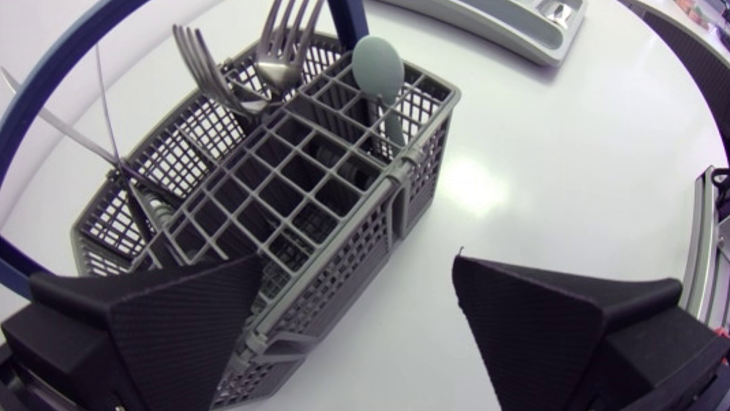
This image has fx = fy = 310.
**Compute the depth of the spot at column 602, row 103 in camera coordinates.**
0.288m

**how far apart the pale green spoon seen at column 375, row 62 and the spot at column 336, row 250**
0.085m

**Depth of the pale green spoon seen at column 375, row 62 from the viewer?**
0.131m

